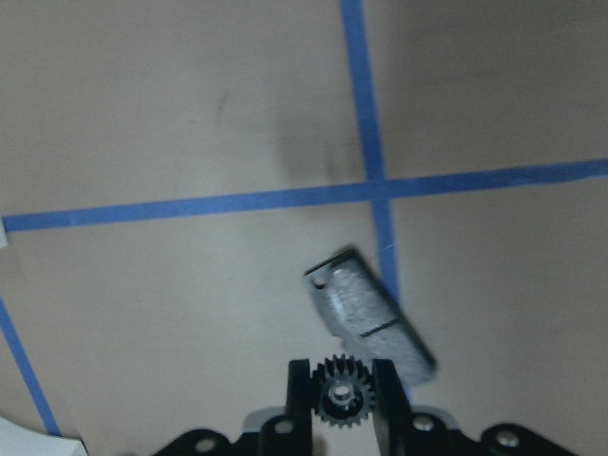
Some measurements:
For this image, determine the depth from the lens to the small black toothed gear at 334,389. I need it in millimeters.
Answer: Its depth is about 140 mm.
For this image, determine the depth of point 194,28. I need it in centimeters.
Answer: About 20.5 cm from the camera.
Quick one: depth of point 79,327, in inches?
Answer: That's 10.7 in.
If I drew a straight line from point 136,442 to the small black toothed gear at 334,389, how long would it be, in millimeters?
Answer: That's roughly 225 mm.
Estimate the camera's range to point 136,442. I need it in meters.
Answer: The depth is 0.300 m.
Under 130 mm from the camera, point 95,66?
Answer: no
